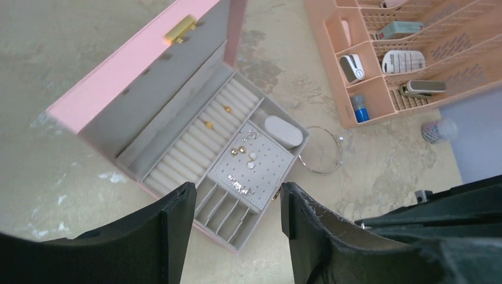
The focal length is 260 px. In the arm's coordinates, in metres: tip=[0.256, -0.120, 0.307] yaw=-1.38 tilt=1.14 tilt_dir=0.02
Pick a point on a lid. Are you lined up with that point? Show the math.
Lid: pixel (109, 106)
Going straight down, the gripper lands at: (186, 206)
Offset right in the image ≈ -0.087 m
Offset up in the image ≈ 0.063 m
Image right, in the arm's axes = (cos(yaw), sin(yaw)) = (cos(-1.38), sin(-1.38)) = (0.190, -0.982)
Image up, in the arm's axes = (-sin(yaw), cos(yaw)) = (0.982, 0.190)
Move = offset right × image right + offset up × image up = -0.087 × (0.190, -0.982) + 0.063 × (0.982, 0.190) = (0.045, 0.097) m
Goal = tip + move = (0.256, -0.120) + (0.045, 0.097) = (0.301, -0.023) m
Distance to move = √(0.045² + 0.097²) = 0.107 m
Lined up (within 0.02 m)? 0.107 ≥ 0.02, so no
